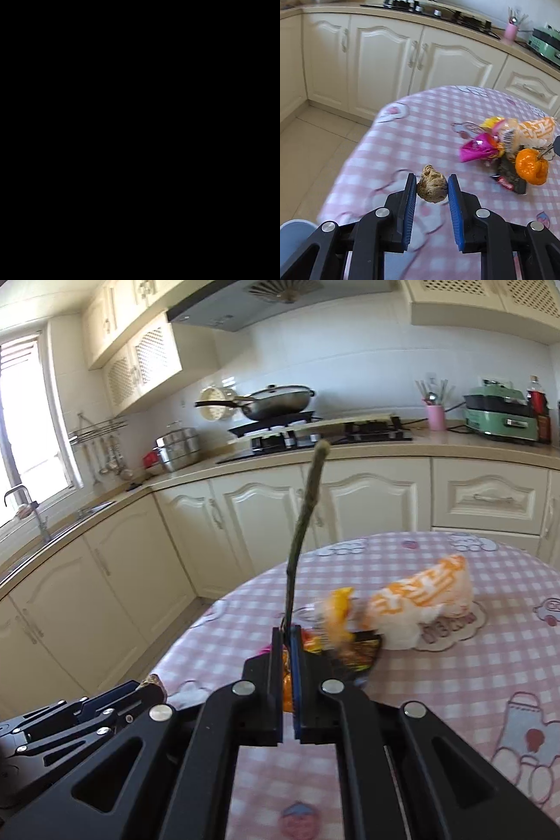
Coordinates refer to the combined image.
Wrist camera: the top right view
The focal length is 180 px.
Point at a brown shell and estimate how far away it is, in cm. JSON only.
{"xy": [432, 188], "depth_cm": 12.3}
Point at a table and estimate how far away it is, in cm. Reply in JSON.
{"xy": [402, 131], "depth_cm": 24.7}
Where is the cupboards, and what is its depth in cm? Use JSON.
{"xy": [373, 62], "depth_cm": 88.4}
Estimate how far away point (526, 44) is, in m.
1.03
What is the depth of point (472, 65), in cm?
79.7
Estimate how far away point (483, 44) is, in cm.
71.8
